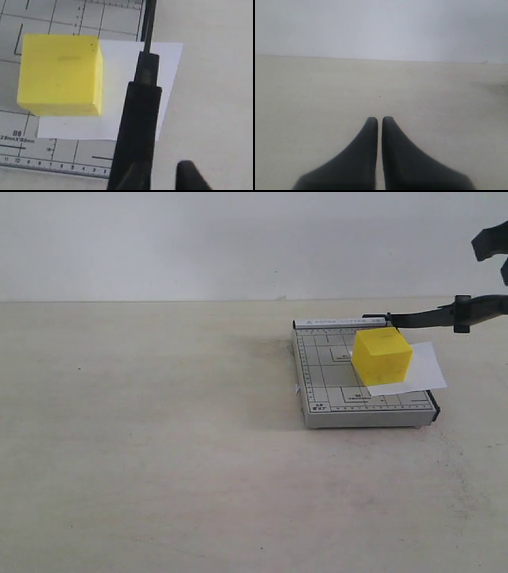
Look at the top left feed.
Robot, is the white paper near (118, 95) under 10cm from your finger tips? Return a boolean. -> false
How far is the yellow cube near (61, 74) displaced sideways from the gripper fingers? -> left: 3.2in
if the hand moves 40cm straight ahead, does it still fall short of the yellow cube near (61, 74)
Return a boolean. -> false
